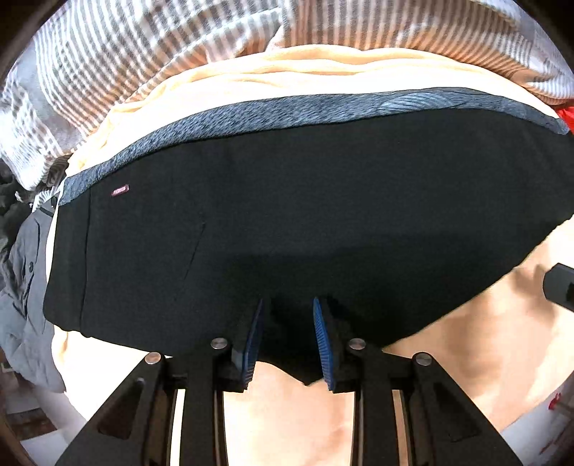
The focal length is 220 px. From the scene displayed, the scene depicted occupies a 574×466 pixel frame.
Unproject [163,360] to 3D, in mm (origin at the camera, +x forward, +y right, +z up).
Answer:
(66, -47, -45)

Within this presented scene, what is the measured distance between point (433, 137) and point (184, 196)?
204 millimetres

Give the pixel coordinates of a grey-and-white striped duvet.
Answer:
(179, 47)

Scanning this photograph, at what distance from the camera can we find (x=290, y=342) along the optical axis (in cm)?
12.3

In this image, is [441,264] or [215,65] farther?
[215,65]

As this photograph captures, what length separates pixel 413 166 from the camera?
5.38 inches

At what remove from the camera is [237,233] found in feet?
0.46

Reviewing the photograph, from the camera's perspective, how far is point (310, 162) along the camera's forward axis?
0.477 feet

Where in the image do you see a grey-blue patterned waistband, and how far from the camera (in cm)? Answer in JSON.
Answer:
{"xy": [323, 108], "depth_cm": 15.4}

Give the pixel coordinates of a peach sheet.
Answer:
(466, 341)

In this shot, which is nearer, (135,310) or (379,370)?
(379,370)

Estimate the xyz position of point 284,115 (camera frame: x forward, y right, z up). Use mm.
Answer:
(156, -3, 101)

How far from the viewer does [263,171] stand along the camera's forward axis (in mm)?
148

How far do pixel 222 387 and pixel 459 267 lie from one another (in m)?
0.16

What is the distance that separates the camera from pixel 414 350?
0.384 feet

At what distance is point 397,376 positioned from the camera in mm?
62

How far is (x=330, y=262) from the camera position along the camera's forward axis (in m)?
0.13

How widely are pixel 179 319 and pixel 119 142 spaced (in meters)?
0.23

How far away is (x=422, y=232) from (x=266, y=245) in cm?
10.4

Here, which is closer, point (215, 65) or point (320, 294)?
point (320, 294)
